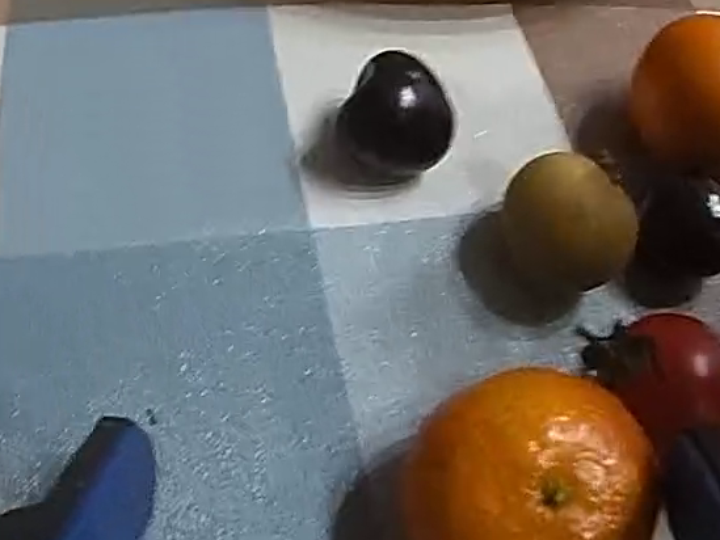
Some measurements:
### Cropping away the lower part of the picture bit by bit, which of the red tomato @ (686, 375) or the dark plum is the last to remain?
the dark plum

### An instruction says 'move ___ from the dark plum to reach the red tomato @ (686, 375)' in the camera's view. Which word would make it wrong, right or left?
left

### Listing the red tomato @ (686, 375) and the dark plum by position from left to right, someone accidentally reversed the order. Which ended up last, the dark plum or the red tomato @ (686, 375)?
the dark plum

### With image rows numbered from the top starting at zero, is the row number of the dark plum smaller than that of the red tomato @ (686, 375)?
yes

